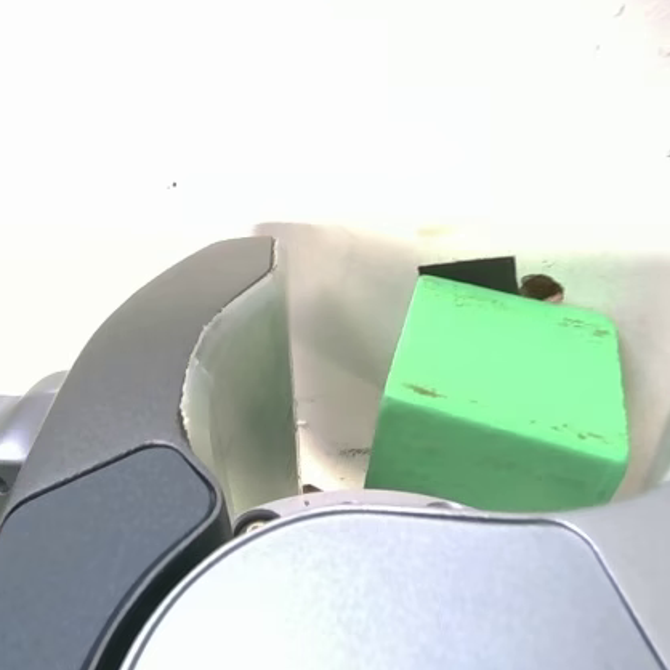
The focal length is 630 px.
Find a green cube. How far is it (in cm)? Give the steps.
Pixel: (507, 398)
Edge pixels: (388, 380), (626, 425)
Apparent size = √((626 − 388)² + (425 − 380)²) = 242 px
Physical size ≈ 4.0 cm
Depth = focal length × physical size / apparent size = 630 × 4.0 / 242 = 10.4 cm
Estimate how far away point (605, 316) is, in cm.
12.7
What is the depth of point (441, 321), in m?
0.12
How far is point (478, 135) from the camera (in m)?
0.12
